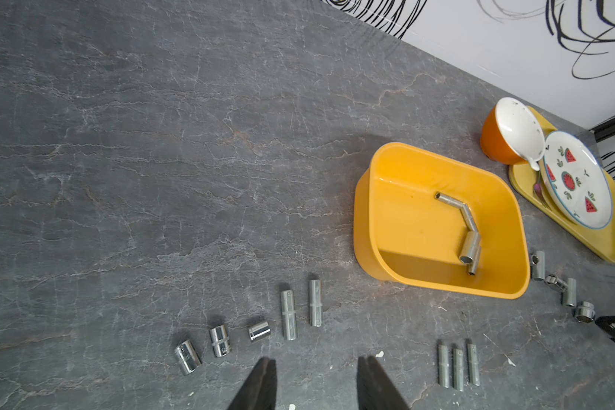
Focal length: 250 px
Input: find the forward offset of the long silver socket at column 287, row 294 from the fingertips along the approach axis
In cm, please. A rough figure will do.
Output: about 15 centimeters
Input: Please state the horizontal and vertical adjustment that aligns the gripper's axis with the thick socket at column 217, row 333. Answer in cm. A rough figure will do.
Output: left by 9 centimeters, down by 11 centimeters
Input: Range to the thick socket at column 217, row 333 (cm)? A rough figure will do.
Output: about 24 centimeters
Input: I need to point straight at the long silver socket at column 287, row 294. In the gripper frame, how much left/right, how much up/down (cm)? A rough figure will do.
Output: left by 3 centimeters, down by 10 centimeters
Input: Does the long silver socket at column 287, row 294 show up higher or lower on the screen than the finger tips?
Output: higher
